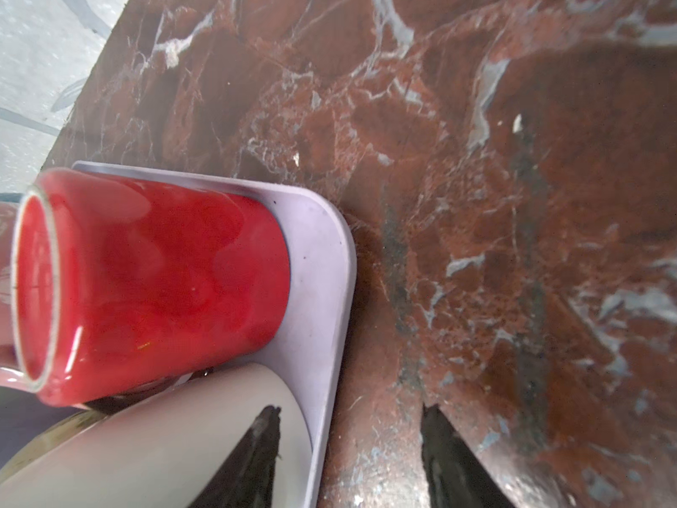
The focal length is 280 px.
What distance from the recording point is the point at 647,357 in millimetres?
78

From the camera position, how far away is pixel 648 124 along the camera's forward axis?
79 mm

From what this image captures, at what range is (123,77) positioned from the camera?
0.284 metres

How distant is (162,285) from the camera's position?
0.340ft

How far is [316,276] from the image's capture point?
14.2 centimetres

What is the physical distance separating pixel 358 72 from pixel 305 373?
139mm

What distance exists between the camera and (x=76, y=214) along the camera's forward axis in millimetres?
92

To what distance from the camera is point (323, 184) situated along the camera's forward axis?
0.144 m

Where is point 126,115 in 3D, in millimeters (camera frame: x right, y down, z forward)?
(-200, -123, 278)

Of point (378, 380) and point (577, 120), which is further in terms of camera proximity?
point (378, 380)

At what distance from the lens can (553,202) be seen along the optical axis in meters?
0.091

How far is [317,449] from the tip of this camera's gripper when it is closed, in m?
0.054

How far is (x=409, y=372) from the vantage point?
11.7 centimetres

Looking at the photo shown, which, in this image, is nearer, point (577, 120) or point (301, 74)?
point (577, 120)

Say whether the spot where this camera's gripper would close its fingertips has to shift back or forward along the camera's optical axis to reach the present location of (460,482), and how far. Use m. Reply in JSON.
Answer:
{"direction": "back", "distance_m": 0.032}

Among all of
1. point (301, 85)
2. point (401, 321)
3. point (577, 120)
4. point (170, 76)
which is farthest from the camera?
point (170, 76)

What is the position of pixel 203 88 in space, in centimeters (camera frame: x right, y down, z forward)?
(-9.5, -11.0, 20.6)

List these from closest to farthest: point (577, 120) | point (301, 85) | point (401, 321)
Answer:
point (577, 120) → point (401, 321) → point (301, 85)

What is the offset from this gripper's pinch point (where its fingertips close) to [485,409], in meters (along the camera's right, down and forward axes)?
(0.051, 0.001, 0.007)

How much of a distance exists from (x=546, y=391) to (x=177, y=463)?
13.1 centimetres

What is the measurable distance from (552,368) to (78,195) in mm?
163

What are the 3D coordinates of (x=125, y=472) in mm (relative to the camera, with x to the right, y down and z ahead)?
(-72, 69, 99)

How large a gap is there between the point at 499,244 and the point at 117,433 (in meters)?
0.154

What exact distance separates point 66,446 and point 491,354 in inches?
6.07

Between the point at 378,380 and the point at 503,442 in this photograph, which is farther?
the point at 378,380

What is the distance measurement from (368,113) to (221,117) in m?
0.113

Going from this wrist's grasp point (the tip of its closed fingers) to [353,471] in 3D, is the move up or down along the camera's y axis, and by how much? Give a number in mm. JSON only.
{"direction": "down", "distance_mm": 43}
